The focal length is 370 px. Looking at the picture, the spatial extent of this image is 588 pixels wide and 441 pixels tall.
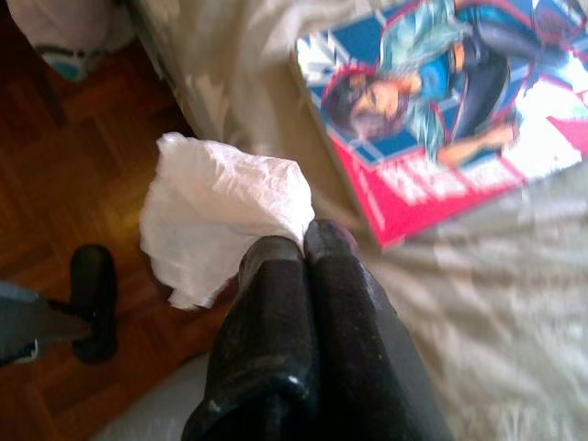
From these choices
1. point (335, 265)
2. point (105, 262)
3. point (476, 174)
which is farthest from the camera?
point (105, 262)

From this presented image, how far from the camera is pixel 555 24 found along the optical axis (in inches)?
9.85

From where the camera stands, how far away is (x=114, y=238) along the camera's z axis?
66.2 cm

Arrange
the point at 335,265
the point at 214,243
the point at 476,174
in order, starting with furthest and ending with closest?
1. the point at 476,174
2. the point at 214,243
3. the point at 335,265

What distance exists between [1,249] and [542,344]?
80.8 cm

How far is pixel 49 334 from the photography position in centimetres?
48.7

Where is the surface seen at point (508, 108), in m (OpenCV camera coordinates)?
(0.144, -0.073, 0.243)

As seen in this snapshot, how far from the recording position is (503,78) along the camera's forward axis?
245mm

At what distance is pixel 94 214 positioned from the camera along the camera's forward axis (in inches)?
26.15

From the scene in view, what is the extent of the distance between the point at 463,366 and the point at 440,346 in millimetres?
20

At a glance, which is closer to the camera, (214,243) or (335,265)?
(335,265)

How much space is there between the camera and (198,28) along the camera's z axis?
10.53 inches

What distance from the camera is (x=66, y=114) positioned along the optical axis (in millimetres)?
671

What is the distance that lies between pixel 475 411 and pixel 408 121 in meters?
0.198

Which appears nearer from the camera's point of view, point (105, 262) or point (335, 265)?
point (335, 265)

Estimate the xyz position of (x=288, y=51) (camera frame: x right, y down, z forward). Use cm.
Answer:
(-0.3, -11.1, 24.5)

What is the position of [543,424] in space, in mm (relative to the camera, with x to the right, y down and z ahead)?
(167, 137, 244)

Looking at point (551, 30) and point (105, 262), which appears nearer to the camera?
point (551, 30)

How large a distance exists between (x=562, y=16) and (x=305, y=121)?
19.2 cm

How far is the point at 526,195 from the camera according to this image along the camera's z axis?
0.812ft

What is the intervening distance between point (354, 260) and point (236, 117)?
21.3 cm

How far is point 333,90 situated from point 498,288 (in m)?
0.169

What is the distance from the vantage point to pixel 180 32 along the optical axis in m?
0.278
